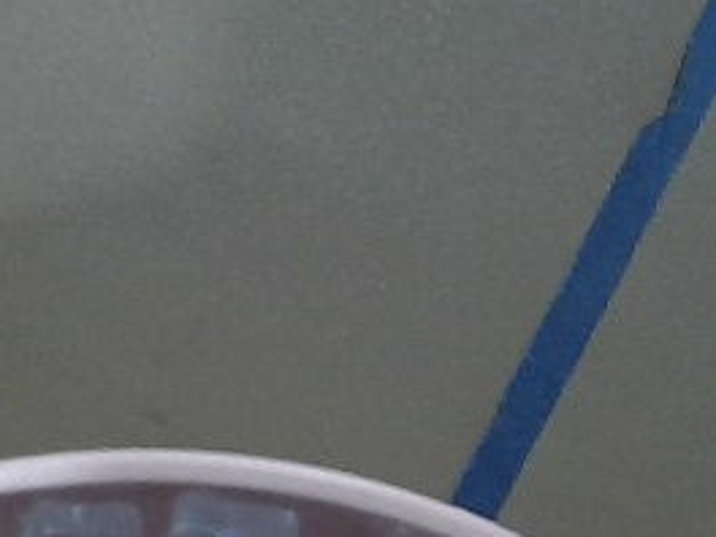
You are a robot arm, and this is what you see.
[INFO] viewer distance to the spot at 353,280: 24.2 cm
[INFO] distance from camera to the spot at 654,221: 25.3 cm
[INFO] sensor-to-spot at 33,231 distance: 23.1 cm
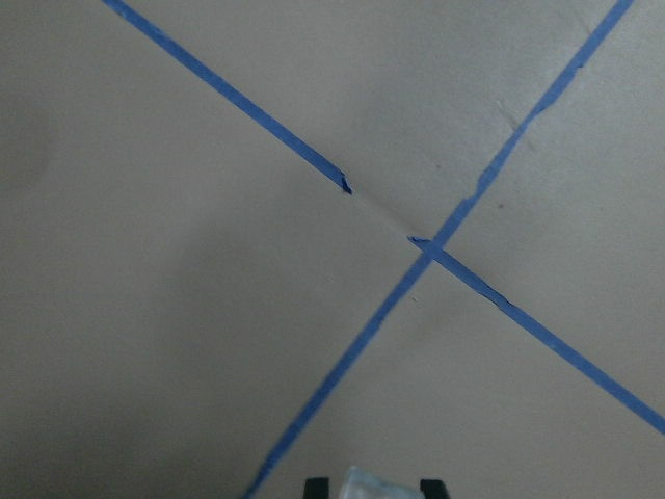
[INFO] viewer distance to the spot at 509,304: 35.4 cm
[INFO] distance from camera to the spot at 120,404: 35.5 cm
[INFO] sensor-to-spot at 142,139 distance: 36.4 cm
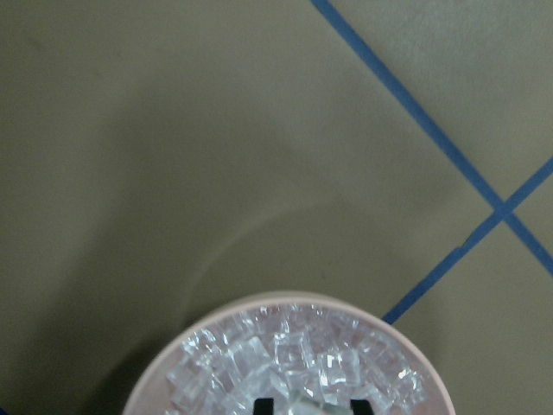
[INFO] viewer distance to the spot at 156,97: 29.9 cm
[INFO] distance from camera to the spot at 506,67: 30.8 cm
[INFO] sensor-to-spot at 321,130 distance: 30.7 cm
